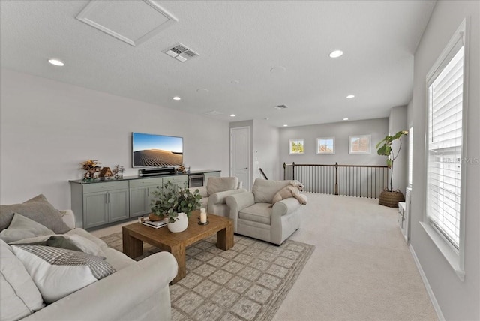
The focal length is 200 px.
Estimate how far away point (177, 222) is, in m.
2.367
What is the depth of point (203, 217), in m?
2.666
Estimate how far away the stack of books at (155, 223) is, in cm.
257.0
